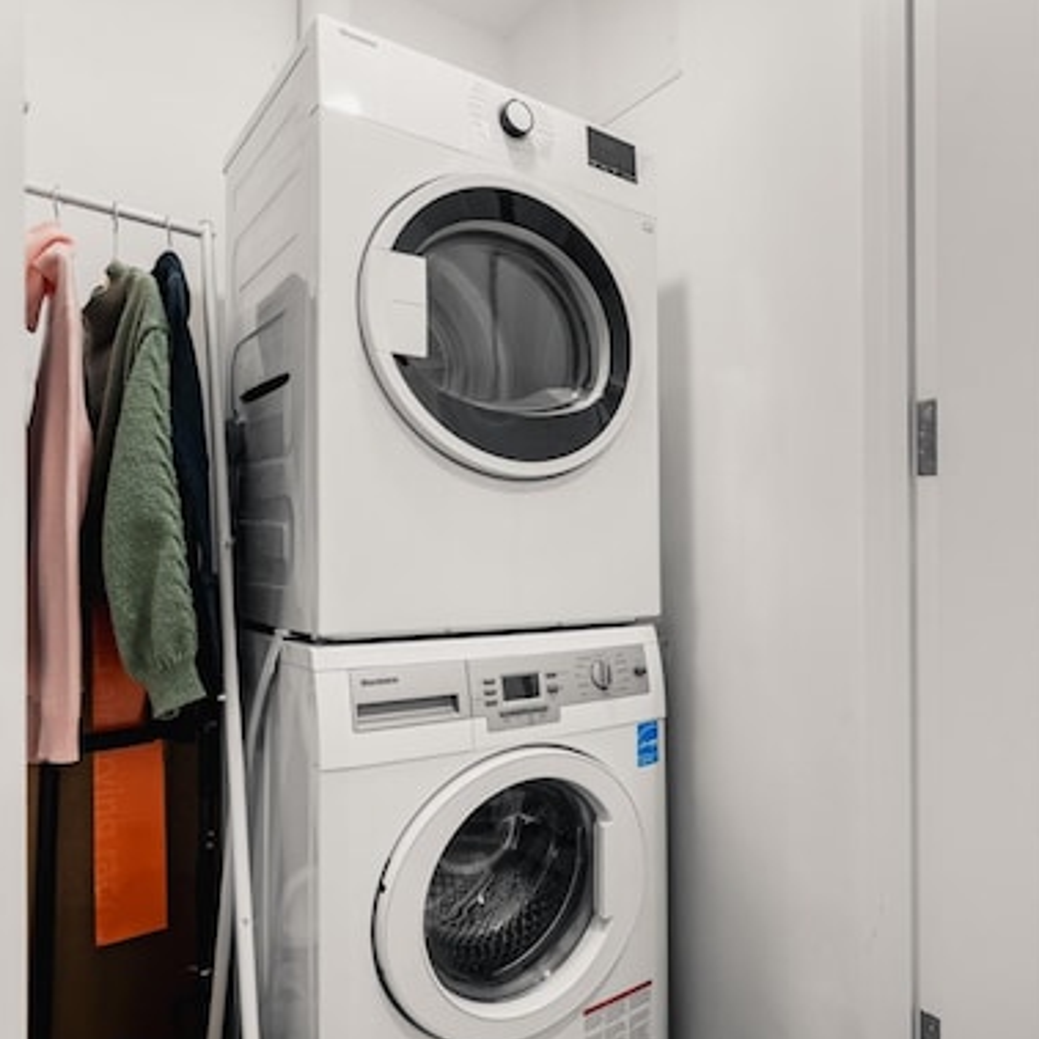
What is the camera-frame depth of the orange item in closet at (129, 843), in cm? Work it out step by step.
Edges: (129, 745), (132, 940)
True span across the line of sight ≈ 33.1 cm
Apparent span = √((132 − 129)² + (940 − 745)²) = 195 px
Focal length ≈ 860 px
Depth = focal length × true span ÷ apparent span = 860 × 33.1 ÷ 195 = 146.0 cm
